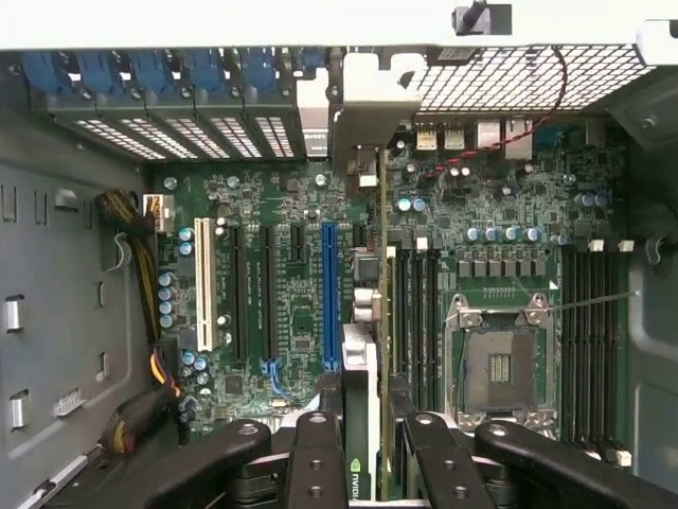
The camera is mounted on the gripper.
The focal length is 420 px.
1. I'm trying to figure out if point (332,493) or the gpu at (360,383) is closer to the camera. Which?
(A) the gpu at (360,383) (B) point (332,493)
(B)
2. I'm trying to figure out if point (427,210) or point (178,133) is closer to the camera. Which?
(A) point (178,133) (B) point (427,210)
(A)
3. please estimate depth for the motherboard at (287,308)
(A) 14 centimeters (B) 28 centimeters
(B)
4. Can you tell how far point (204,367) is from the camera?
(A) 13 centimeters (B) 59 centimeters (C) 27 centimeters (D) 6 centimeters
(C)
